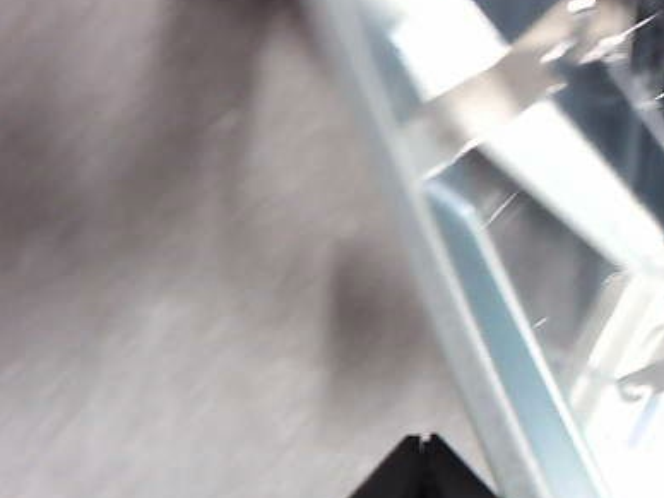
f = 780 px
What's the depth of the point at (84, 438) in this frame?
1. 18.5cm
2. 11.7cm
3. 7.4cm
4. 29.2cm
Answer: 1
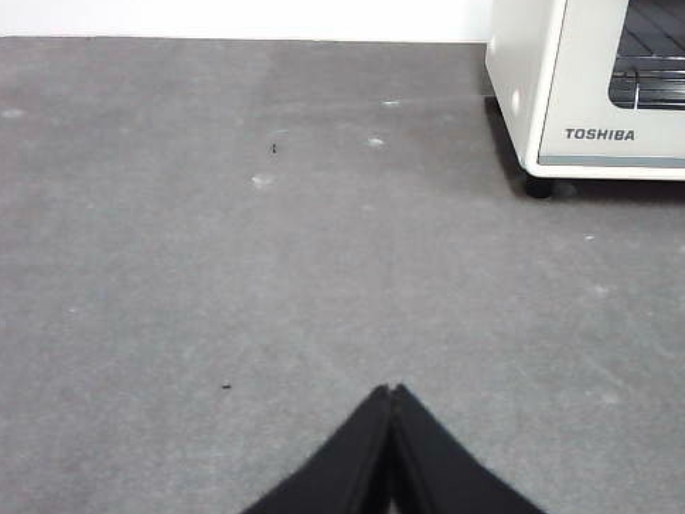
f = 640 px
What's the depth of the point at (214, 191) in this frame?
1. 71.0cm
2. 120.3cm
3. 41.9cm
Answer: 3
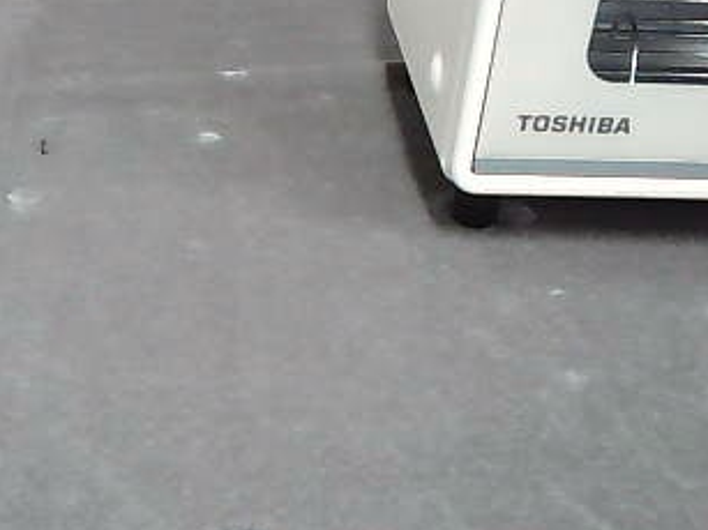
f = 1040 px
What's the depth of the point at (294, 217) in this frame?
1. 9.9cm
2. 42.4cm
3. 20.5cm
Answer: 2
